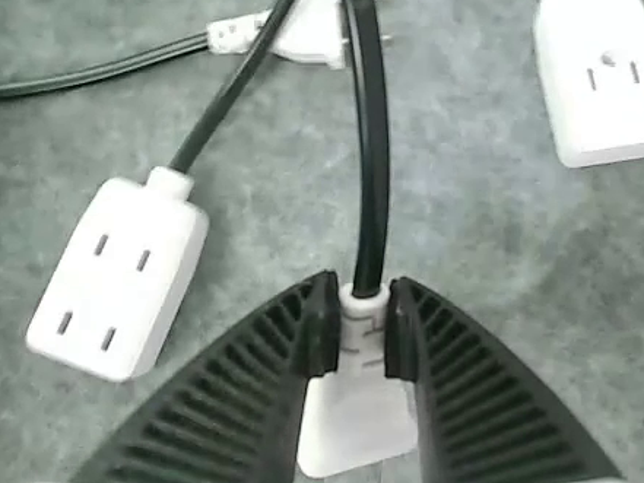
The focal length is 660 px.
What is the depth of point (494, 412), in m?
0.093
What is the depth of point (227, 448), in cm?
8.5
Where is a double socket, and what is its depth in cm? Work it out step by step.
Location: (119, 277)
Endpoints: (80, 370), (169, 170)
Size in the image = sqrt((169 - 80)^2 + (370 - 170)^2) = 219 px
Physical size: about 5.7 cm
Distance = focal length * physical size / size in the image = 660 * 5.7 / 219 = 17.2 cm
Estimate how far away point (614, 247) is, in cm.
19.5
